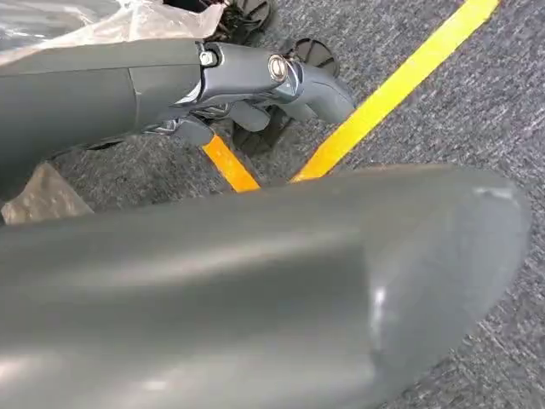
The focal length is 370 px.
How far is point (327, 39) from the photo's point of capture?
0.63 meters

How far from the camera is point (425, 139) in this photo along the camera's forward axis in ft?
1.90

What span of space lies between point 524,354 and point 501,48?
43.9cm

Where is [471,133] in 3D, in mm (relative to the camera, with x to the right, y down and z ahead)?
(294, -106, 558)

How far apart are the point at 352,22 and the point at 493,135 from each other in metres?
0.28

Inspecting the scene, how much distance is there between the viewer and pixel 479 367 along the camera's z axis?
55.6cm

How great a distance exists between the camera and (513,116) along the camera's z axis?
1.769ft

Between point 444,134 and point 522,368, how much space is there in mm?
356

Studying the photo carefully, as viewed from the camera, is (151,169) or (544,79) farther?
(151,169)

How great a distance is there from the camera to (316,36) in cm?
63.8

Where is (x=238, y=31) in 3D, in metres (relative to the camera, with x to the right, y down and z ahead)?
(-0.063, -0.316, 0.666)

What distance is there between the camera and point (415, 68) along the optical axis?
0.58m

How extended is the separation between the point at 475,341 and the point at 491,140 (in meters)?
0.30

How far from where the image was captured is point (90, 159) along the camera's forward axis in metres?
0.82

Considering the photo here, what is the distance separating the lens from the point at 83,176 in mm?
832

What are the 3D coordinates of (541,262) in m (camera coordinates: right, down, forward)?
(0.374, 0.082, 0.528)

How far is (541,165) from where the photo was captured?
52.8 cm

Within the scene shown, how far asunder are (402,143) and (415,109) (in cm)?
5.6

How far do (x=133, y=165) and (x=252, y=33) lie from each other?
37.0 cm

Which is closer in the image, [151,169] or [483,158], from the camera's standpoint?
[483,158]

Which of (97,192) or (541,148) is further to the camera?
(97,192)
